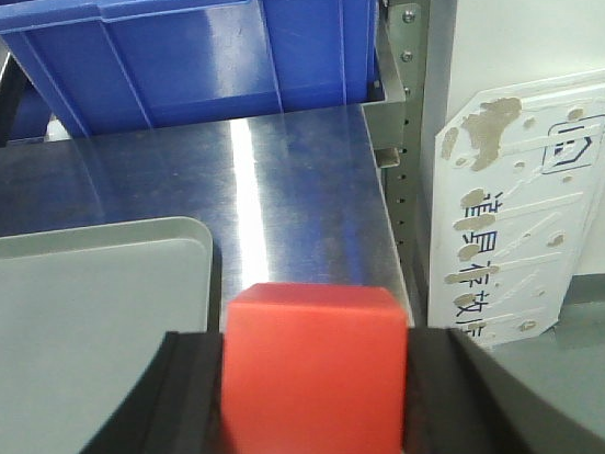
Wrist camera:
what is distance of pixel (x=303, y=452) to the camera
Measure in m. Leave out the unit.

0.099

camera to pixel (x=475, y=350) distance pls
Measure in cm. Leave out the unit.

9.9

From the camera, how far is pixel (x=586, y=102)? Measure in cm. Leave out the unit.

79.7

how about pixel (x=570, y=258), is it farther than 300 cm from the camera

nope

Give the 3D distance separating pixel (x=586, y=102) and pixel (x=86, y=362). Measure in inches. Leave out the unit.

29.8

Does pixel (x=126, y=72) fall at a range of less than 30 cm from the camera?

nope

